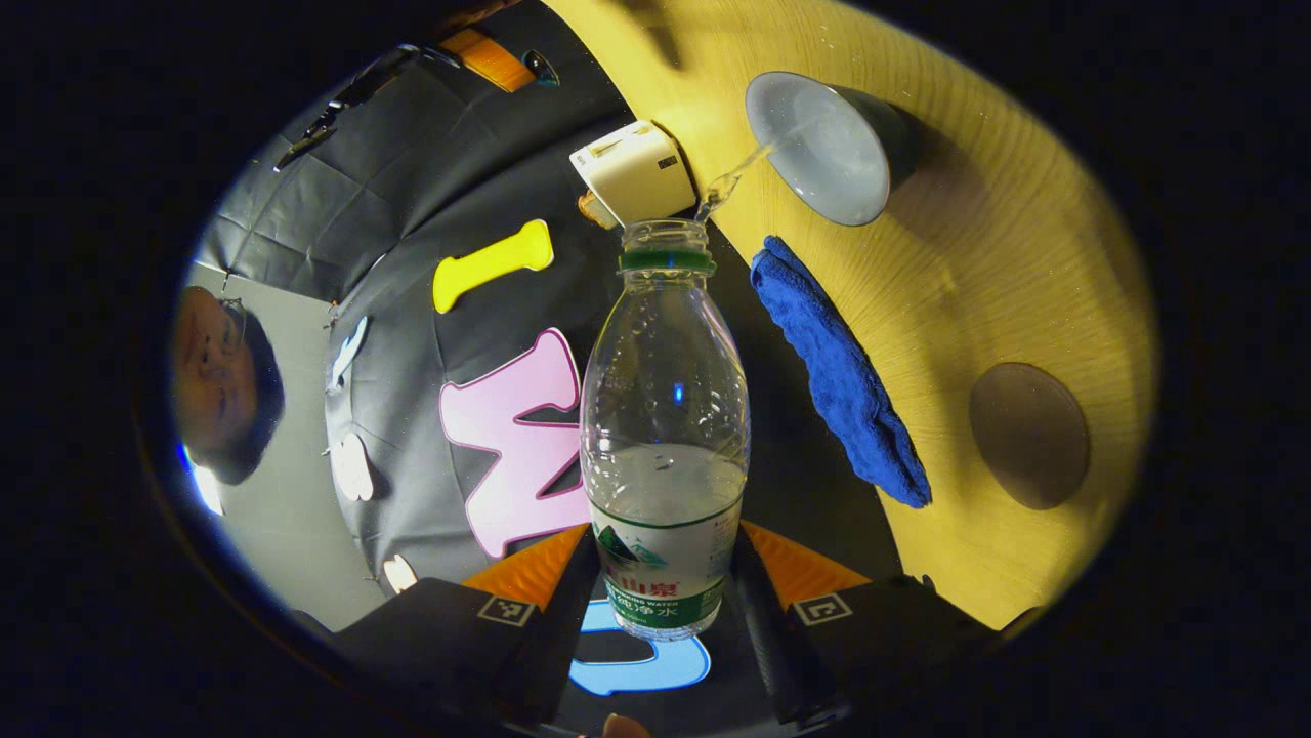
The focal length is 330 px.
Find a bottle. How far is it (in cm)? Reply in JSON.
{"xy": [667, 413], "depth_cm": 9.5}
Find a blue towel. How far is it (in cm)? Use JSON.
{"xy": [848, 393], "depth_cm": 29.0}
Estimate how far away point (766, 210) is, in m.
0.28
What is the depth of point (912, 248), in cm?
12.6
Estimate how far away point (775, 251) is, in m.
0.29
